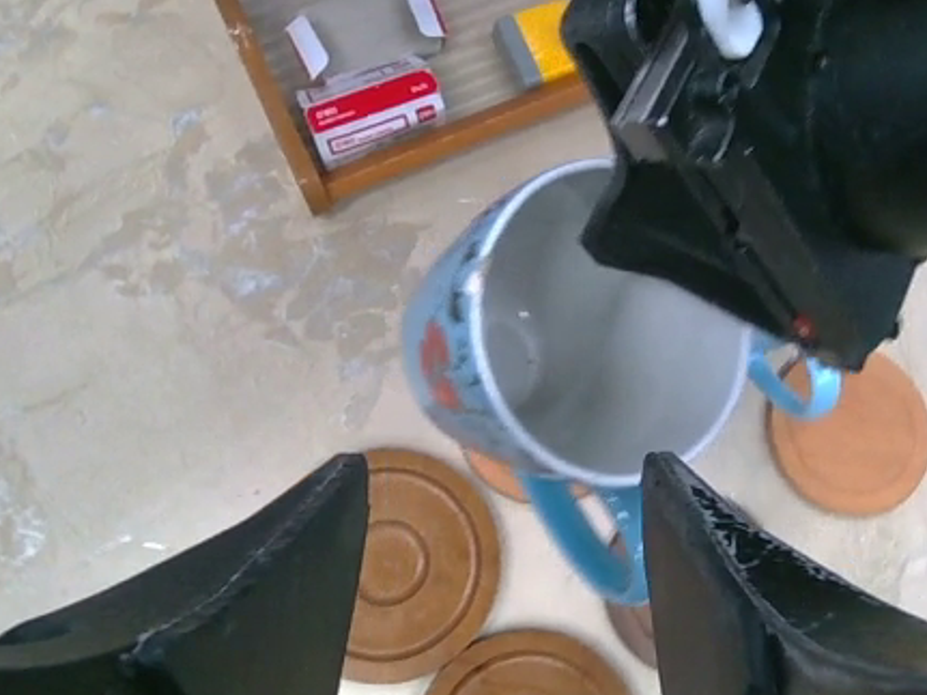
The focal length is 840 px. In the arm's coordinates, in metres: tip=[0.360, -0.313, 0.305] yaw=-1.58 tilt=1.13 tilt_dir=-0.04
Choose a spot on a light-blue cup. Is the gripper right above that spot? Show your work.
Light-blue cup: at (566, 366)
Going straight down, the gripper lands at: (486, 547)
Offset right in the image ≈ 0.023 m
Offset up in the image ≈ 0.047 m
Image right, in the arm's axes = (cos(yaw), sin(yaw)) = (cos(-1.58), sin(-1.58)) = (-0.009, -1.000)
Image up, in the arm's axes = (-sin(yaw), cos(yaw)) = (1.000, -0.009)
Move = offset right × image right + offset up × image up = 0.023 × (-0.009, -1.000) + 0.047 × (1.000, -0.009) = (0.047, -0.023) m
Goal = tip + move = (0.360, -0.313) + (0.047, -0.023) = (0.407, -0.336) m
Length of the move = √(0.047² + (-0.023)²) = 0.052 m
Lined up (within 0.02 m)? 0.052 ≥ 0.02, so no
